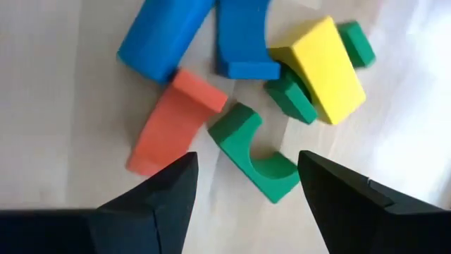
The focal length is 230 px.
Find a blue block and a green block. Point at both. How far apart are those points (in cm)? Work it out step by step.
Blue block: at (170, 18), depth ≈ 10.9 cm
Green block: at (362, 56), depth ≈ 14.2 cm
Gap across the image ≈ 11.3 cm
Depth gap = 14.2 − 10.9 = 3.3 cm
Total distance = √(gap across the image² + depth gap²) = √(11.3² + 3.3²) = 11.8 cm
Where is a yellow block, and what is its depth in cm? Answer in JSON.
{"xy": [311, 49], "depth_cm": 12.8}
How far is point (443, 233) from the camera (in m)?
0.042
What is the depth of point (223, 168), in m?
0.168
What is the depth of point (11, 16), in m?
0.113
